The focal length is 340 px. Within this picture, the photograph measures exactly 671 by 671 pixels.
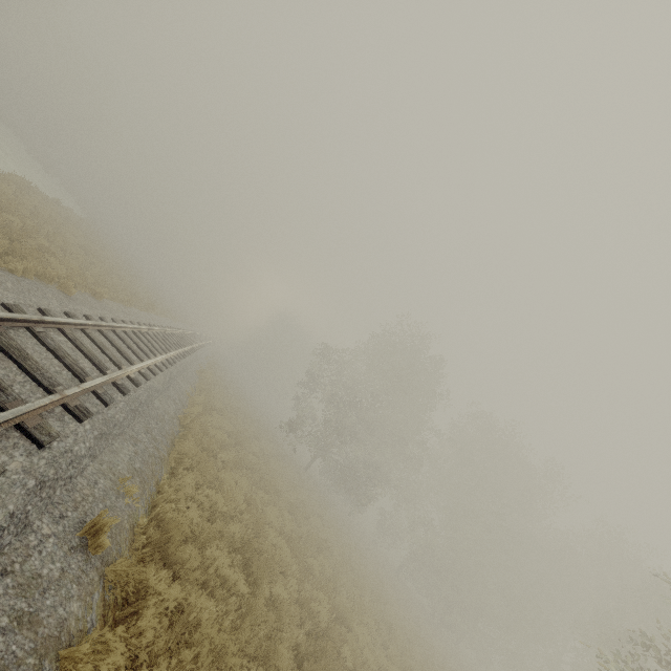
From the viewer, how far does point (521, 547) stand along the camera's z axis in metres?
28.7

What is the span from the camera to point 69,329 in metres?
7.55

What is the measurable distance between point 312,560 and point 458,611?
2403cm

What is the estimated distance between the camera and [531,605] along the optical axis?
26.0 m

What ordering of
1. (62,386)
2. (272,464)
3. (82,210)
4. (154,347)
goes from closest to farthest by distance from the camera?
(62,386) < (154,347) < (272,464) < (82,210)

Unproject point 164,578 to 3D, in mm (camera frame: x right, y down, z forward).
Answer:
(-2277, 3224, 4457)

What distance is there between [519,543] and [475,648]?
13396 mm

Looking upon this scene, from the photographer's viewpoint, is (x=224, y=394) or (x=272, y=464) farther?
(x=224, y=394)

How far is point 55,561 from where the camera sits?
11.0 ft

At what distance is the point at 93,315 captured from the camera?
1034 cm

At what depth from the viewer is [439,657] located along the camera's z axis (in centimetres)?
1873

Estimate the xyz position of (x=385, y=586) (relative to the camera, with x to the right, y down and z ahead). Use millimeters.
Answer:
(3164, 15951, 21312)

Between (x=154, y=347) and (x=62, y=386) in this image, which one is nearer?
(x=62, y=386)

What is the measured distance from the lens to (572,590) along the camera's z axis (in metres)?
28.7

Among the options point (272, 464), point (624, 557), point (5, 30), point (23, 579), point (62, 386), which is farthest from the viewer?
point (5, 30)

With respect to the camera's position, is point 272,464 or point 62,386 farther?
point 272,464

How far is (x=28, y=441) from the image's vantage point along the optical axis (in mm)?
4027

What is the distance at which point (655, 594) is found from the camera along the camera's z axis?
2008 centimetres

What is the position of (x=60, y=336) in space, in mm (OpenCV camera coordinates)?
(-5797, 11, 7066)

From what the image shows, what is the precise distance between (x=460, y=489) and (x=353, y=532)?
10677 millimetres
